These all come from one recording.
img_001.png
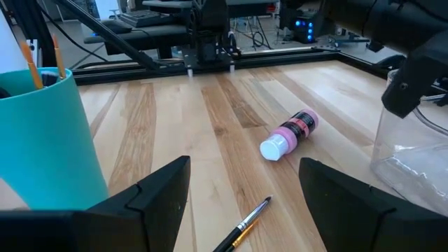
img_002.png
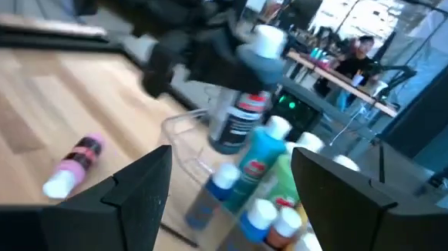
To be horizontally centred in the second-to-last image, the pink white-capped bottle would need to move left.
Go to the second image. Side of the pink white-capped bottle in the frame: left.
